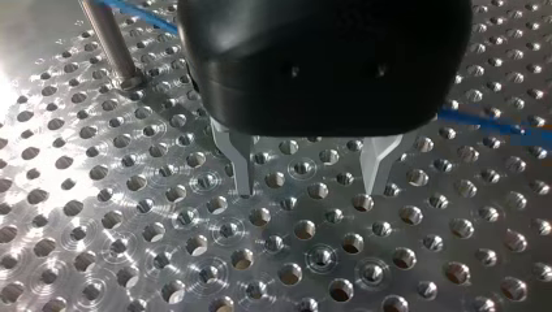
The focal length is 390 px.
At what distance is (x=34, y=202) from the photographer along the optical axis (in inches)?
7.06

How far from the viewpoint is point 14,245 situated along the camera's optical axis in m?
0.17

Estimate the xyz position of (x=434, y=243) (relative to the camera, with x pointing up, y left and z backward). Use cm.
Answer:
(-3.0, -6.1, -15.9)

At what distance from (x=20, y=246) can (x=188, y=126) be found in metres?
0.09

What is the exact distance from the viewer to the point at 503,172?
0.580ft

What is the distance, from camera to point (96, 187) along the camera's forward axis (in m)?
0.18

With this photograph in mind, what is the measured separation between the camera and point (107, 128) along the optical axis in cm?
20.4

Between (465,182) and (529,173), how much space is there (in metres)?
0.03

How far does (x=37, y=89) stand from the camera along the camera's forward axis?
8.80 inches

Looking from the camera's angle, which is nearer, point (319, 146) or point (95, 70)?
point (319, 146)

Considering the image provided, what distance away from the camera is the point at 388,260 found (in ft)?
0.51

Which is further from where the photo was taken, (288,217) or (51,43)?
(51,43)

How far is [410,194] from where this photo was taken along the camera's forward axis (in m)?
0.17

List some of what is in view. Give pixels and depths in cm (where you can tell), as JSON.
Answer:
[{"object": "blue cable", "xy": [494, 128]}, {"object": "upright post", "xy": [110, 42], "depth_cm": 19.5}]

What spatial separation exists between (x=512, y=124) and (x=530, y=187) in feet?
0.12

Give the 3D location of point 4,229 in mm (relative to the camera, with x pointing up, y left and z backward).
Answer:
(-27, 119, -171)

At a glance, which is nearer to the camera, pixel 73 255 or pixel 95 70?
pixel 73 255

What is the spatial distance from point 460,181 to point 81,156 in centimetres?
17.7
